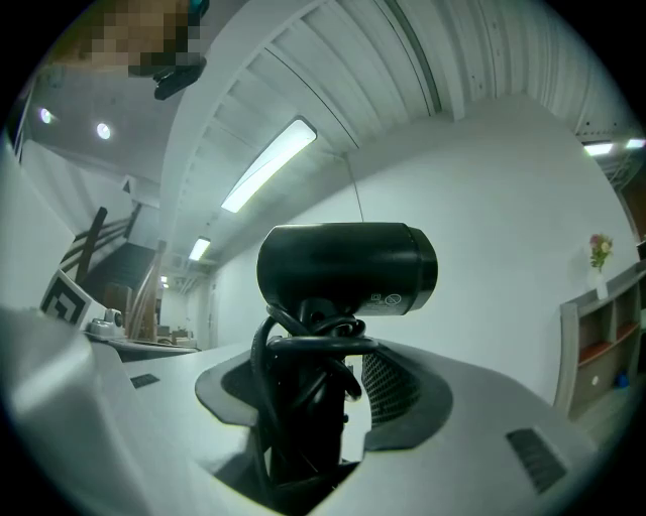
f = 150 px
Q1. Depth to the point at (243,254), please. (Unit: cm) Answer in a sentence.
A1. The point at (243,254) sits 227.2 centimetres from the camera.

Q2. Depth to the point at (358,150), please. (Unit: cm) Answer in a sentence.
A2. The point at (358,150) sits 123.8 centimetres from the camera.

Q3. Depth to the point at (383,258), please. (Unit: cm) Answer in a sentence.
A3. The point at (383,258) sits 9.9 centimetres from the camera.

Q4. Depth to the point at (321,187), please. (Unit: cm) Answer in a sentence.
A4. The point at (321,187) sits 143.8 centimetres from the camera.

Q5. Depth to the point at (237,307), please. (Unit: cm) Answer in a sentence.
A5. The point at (237,307) sits 202.7 centimetres from the camera.

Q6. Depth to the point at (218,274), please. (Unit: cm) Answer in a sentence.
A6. The point at (218,274) sits 300.0 centimetres from the camera.

